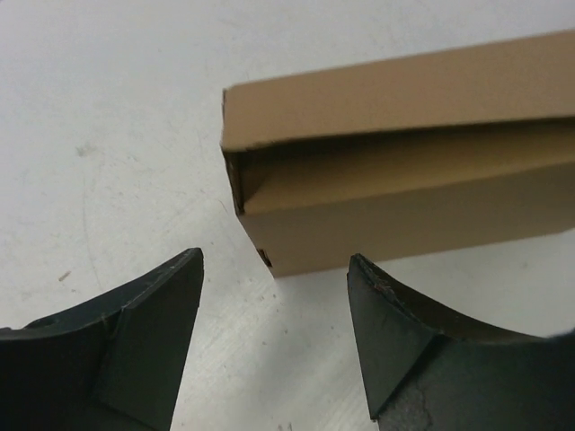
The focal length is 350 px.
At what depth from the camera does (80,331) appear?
0.065 metres

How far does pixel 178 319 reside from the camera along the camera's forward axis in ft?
0.385

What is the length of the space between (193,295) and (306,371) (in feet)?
0.595

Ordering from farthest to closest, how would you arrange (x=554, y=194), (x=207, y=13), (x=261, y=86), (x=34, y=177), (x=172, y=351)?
(x=207, y=13)
(x=34, y=177)
(x=554, y=194)
(x=261, y=86)
(x=172, y=351)

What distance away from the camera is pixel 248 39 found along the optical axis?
15.53 inches

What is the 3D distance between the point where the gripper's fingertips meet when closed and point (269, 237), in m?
0.031

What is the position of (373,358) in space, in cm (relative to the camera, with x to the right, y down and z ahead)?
(2.6, 4.1, 10.3)

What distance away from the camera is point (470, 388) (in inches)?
2.09

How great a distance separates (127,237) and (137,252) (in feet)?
0.063

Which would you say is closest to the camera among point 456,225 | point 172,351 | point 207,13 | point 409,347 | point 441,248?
point 409,347

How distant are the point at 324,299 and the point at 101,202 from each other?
0.232m

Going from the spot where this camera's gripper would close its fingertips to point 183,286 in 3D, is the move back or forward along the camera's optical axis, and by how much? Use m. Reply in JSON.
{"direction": "back", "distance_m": 0.026}

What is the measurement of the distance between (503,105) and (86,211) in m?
0.345

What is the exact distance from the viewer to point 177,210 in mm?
333

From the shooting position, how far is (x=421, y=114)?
127 millimetres

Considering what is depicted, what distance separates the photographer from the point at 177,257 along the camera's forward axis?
0.130 m

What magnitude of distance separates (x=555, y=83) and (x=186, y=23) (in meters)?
0.390

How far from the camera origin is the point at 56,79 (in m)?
0.390

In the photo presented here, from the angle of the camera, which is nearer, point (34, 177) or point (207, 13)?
point (34, 177)

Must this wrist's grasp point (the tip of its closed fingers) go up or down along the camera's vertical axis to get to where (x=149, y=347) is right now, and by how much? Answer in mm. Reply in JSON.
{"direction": "down", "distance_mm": 17}

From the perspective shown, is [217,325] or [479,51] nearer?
[479,51]

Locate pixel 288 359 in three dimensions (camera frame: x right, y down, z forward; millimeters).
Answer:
(3, 114, 287)

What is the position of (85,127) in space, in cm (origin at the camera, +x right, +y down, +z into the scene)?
(-21.0, -9.6, 36.8)

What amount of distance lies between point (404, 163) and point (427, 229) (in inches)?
3.27

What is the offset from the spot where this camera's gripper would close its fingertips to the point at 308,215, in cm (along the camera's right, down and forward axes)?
(1.5, -1.9, 0.5)

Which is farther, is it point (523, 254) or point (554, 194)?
point (523, 254)

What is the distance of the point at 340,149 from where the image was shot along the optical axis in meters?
0.151
